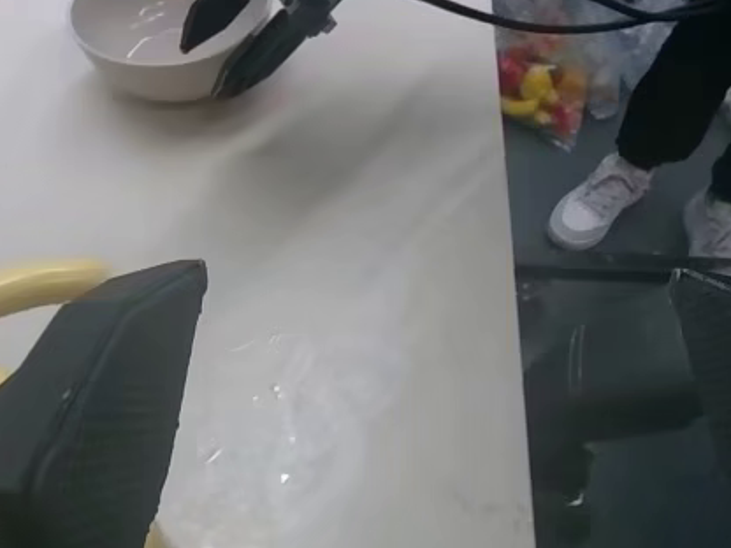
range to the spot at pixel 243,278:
15 inches.
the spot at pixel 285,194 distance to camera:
16 inches.
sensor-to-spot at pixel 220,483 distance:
13 inches.
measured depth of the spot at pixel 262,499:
13 inches.
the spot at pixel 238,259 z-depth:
15 inches.
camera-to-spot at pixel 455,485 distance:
13 inches.
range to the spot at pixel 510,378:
14 inches.
